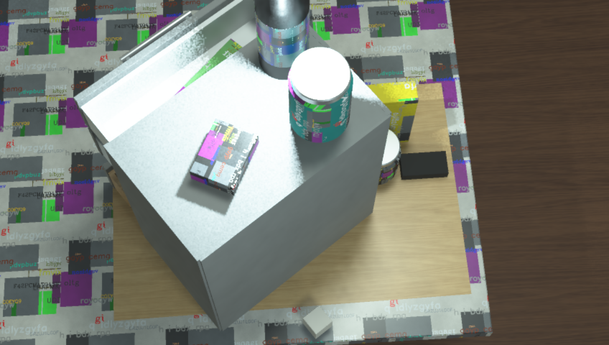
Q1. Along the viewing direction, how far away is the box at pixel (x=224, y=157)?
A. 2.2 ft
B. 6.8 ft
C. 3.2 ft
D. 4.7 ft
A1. D.

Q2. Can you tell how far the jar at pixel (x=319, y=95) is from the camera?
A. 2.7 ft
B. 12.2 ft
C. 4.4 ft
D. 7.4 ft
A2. C.

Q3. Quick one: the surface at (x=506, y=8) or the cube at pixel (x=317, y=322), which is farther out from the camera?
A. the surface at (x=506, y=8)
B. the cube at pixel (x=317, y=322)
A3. A.

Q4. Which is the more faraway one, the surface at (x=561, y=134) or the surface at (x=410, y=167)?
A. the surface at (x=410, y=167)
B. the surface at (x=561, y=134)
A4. B.

